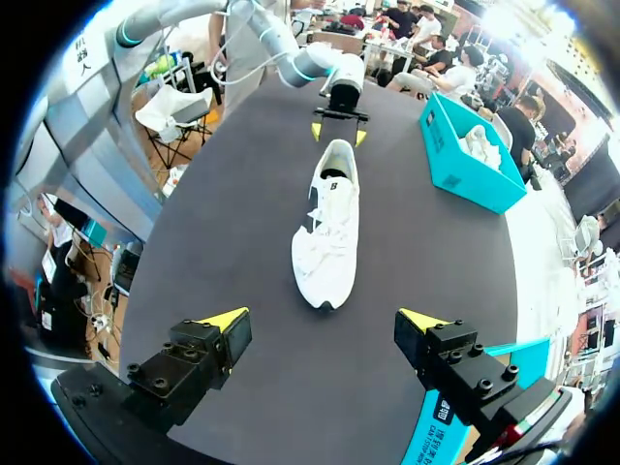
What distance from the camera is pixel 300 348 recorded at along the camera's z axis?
0.982 ft

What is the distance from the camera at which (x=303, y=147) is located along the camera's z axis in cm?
47.9

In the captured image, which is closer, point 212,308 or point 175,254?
point 212,308

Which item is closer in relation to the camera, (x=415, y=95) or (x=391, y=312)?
(x=391, y=312)

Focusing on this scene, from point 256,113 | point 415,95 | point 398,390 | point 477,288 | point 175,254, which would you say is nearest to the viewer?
point 398,390

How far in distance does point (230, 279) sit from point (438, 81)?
238.7 cm

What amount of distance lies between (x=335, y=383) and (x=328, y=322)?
111 millimetres

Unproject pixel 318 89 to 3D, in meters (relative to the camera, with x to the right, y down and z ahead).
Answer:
(-0.023, -0.574, 0.636)

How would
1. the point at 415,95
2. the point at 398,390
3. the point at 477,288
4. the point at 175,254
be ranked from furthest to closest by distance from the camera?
the point at 415,95 > the point at 477,288 > the point at 175,254 > the point at 398,390

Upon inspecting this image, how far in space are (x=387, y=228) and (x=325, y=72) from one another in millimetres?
469

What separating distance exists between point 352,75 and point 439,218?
44.6 cm

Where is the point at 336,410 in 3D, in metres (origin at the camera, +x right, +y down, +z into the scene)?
(0.021, 0.294, 0.256)

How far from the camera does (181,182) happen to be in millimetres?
402

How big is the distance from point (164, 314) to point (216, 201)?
26.1cm

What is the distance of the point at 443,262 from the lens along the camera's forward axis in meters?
0.39

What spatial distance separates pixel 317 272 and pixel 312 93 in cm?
67.1

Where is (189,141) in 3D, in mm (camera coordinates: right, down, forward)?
(-1275, -913, 1461)

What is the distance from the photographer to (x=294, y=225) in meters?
0.39

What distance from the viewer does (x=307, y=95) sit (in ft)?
1.99

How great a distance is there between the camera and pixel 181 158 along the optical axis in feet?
4.51

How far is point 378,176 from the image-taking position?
0.47 metres

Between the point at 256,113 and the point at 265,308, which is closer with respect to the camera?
the point at 265,308

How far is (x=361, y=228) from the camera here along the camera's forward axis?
0.40 meters
